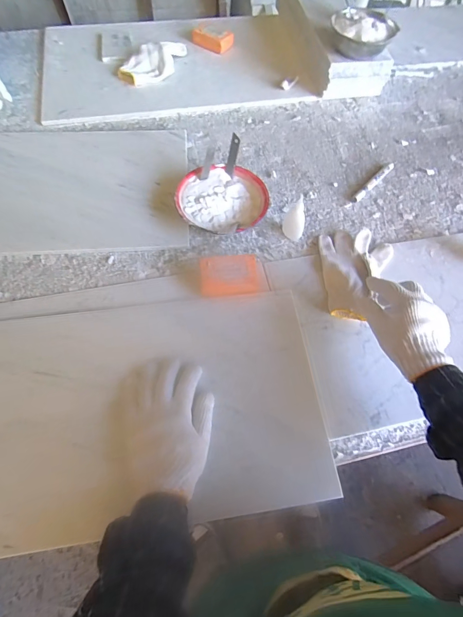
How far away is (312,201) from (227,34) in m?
0.54

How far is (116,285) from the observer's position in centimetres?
55.8

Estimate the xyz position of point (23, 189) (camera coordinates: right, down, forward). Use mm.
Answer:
(-389, -222, 614)

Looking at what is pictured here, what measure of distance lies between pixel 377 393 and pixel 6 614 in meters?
1.24

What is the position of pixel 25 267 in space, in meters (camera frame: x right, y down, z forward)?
(-0.353, -0.070, 0.561)

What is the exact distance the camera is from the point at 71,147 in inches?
26.38

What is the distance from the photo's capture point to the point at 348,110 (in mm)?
784

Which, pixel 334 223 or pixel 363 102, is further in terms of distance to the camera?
pixel 363 102

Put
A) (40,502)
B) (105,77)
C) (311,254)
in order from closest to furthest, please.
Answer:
(40,502) → (311,254) → (105,77)

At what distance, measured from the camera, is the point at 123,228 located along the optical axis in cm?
60.4

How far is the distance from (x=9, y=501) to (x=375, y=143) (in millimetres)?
922

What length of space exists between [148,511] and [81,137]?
71.3 cm

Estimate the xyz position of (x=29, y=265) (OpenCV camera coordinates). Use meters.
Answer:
(-0.348, -0.074, 0.563)

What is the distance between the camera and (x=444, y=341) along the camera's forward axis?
41.7cm

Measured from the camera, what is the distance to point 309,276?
22.47 inches

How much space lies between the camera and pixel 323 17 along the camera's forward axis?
766 millimetres

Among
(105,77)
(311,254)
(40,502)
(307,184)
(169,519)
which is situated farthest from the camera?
(105,77)

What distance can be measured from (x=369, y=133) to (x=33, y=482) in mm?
916

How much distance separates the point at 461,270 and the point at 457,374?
0.30 metres

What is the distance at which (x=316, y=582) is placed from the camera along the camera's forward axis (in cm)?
32.6

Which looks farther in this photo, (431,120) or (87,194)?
(431,120)

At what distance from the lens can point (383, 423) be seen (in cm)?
47.9

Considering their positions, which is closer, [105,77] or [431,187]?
[431,187]
